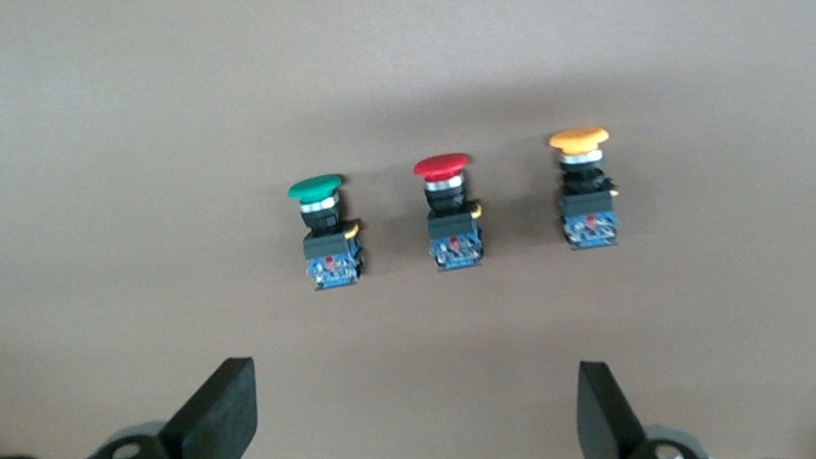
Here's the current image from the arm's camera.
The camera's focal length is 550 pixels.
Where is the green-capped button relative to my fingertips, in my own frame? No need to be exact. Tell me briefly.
9 centimeters to the left, 2 centimeters up and 22 centimeters forward, gripper frame.
